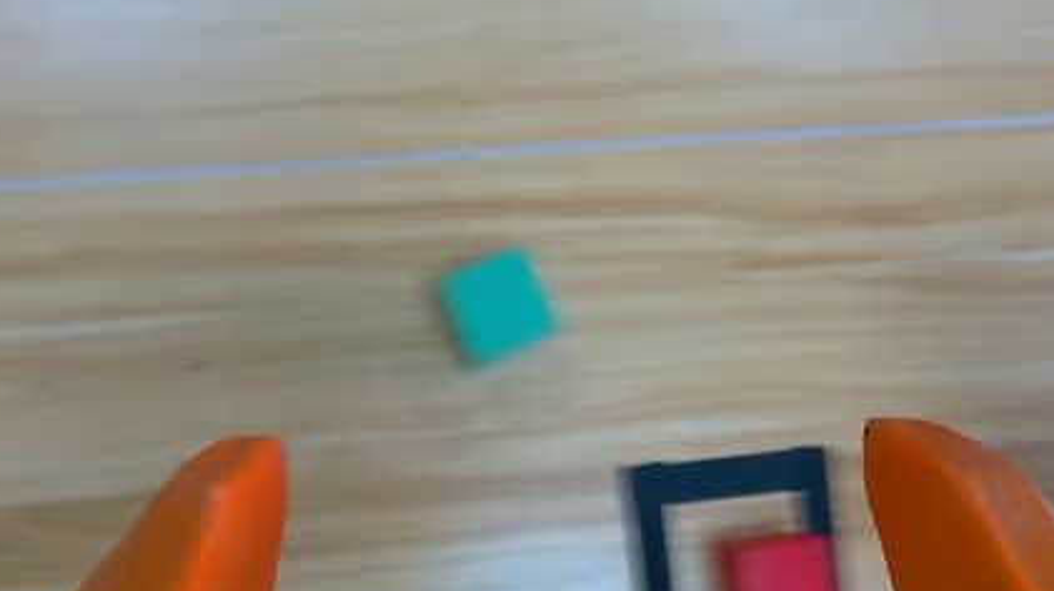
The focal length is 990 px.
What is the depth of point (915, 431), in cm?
12.6
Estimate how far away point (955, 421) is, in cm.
47.9
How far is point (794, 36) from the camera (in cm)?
48.6
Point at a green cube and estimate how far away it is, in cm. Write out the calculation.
Position in the image: (501, 314)
Opposite edges: (478, 261), (515, 351)
Apparent span = sqrt((515 - 478)^2 + (351 - 261)^2) = 97 px
Actual span: about 4.2 cm
Distance from the camera = focal length * actual span / apparent span = 990 * 4.2 / 97 = 42.9 cm
